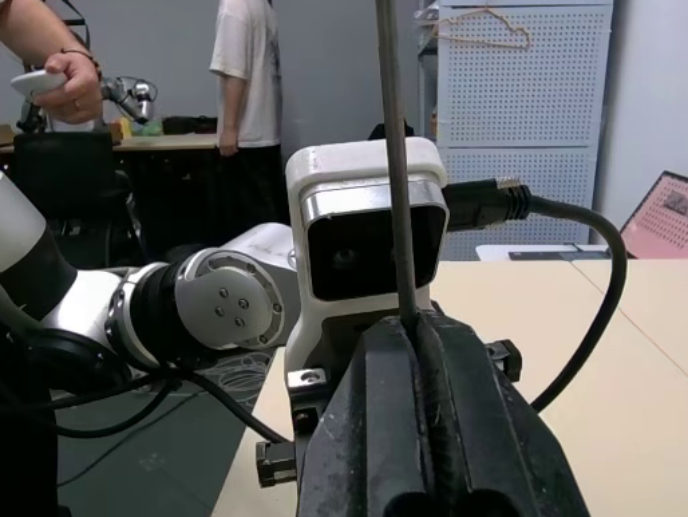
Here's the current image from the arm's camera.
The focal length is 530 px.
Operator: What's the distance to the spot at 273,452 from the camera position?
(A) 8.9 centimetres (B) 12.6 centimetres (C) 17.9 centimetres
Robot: C
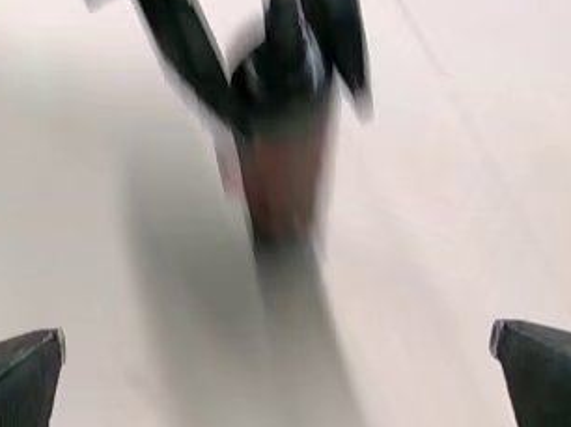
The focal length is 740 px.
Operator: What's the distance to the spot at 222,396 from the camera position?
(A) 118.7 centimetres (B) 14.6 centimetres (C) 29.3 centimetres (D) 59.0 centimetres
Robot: C
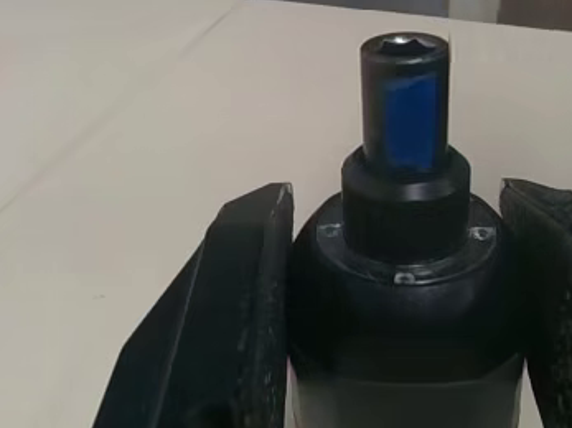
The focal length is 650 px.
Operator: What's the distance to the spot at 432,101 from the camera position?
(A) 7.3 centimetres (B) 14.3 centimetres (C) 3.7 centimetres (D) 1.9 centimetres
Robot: A
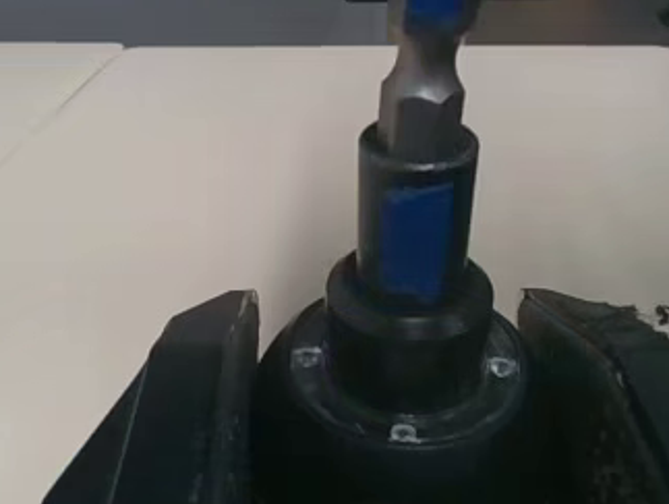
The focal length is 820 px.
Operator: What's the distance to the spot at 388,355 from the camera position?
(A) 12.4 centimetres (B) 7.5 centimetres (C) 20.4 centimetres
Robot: B
